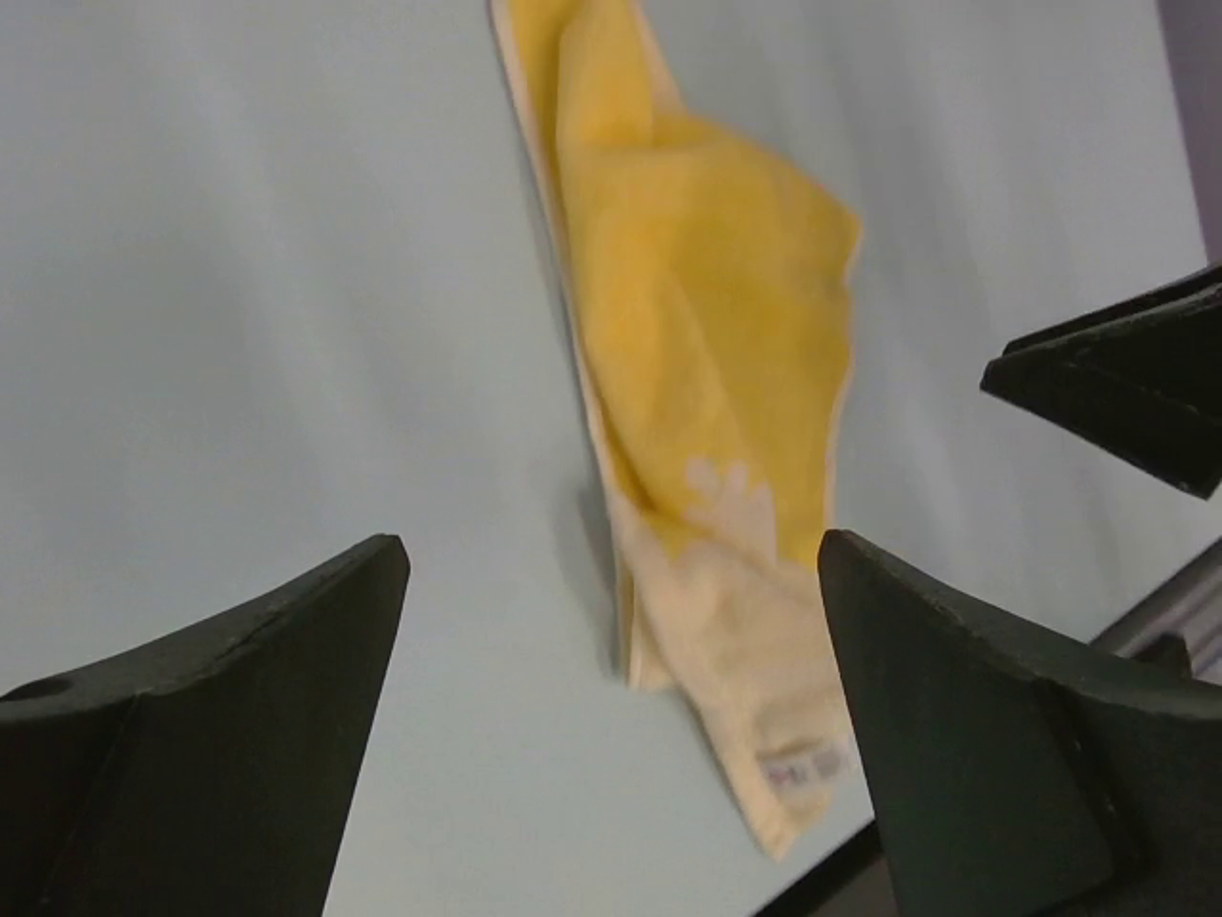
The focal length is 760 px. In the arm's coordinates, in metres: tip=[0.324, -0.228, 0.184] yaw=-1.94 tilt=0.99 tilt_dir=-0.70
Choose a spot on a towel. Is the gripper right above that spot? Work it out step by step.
Towel: pixel (711, 306)
Going straight down, the gripper lands at: (425, 508)
Error right in the picture ≈ 0.130 m
Error up in the picture ≈ 0.091 m
Picture right, in the arm's axes = (cos(yaw), sin(yaw)) = (cos(-1.94), sin(-1.94)) = (-0.361, -0.933)
Picture up, in the arm's axes = (-sin(yaw), cos(yaw)) = (0.933, -0.361)
Move = error right · picture right + error up · picture up = 0.130 · (-0.361, -0.933) + 0.091 · (0.933, -0.361) = (0.038, -0.154) m
Goal = tip + move = (0.324, -0.228) + (0.038, -0.154) = (0.362, -0.382) m
Distance to move = √(0.038² + (-0.154)²) = 0.159 m
Lined up (within 0.02 m)? 0.159 ≥ 0.02, so no
